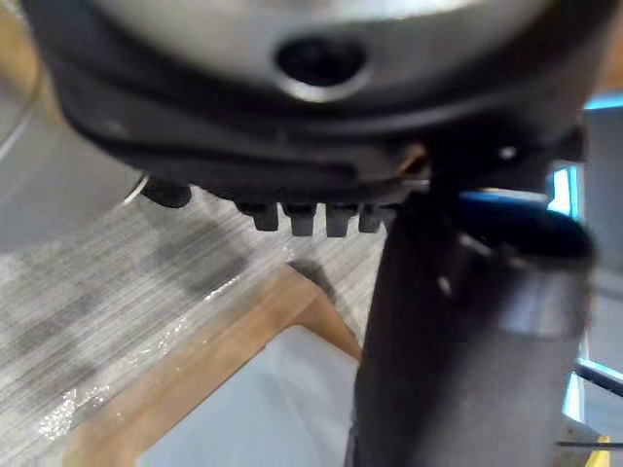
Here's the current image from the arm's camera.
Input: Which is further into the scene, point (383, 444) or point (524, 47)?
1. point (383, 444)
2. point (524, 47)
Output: 1
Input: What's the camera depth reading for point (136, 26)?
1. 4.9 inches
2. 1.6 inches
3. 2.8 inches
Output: 2
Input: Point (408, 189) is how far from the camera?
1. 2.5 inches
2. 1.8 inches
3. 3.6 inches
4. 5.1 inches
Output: 1
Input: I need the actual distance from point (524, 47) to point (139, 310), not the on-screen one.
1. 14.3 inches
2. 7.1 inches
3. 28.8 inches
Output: 3
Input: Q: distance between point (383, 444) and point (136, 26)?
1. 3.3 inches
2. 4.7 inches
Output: 1
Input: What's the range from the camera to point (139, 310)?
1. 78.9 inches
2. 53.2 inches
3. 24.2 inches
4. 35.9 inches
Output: 3
